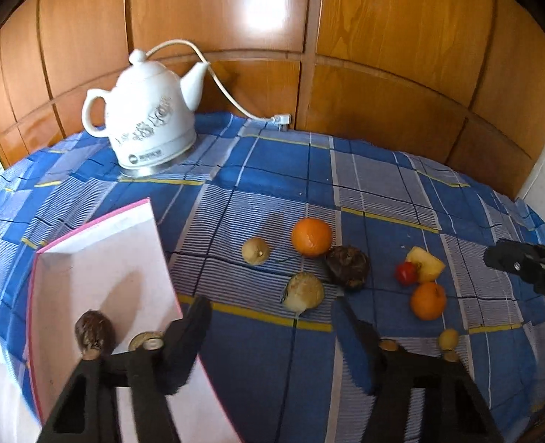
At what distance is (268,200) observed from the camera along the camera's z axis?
28.1cm

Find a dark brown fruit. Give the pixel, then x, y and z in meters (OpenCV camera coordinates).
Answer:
(94, 332), at (-0.149, 0.089, 0.128)

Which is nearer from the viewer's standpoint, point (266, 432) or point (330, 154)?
point (266, 432)

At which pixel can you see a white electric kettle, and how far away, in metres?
(147, 116), 0.256 metres

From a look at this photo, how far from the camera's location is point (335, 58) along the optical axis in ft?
1.104

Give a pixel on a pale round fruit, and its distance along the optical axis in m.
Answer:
(303,292), 0.176 m

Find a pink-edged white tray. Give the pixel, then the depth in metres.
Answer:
[99,248], 0.213 metres

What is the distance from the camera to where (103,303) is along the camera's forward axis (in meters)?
0.170

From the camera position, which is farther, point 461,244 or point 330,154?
point 330,154

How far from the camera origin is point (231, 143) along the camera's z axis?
0.380 metres

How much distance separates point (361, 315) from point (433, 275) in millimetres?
98

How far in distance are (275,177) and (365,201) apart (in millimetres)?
132

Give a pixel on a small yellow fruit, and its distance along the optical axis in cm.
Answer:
(449,339), 15.1 cm

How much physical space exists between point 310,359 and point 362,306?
7.4cm

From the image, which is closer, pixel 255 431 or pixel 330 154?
pixel 255 431

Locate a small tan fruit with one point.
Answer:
[143, 341]

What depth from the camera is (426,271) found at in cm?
20.3

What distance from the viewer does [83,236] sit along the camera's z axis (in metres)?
0.204

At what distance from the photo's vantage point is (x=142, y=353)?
59 mm

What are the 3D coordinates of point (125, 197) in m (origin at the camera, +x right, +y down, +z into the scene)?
(-0.212, -0.039, 0.278)

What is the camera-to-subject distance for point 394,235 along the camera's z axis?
0.863 feet

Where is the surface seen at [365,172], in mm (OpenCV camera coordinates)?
(154, -83, 349)

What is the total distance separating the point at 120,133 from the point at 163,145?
0.072m
